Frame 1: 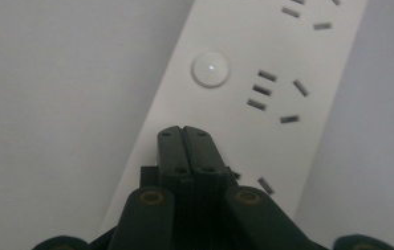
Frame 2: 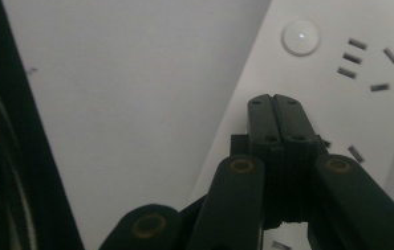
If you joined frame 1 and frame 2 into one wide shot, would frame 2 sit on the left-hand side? yes
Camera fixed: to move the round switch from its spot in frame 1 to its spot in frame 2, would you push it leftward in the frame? no
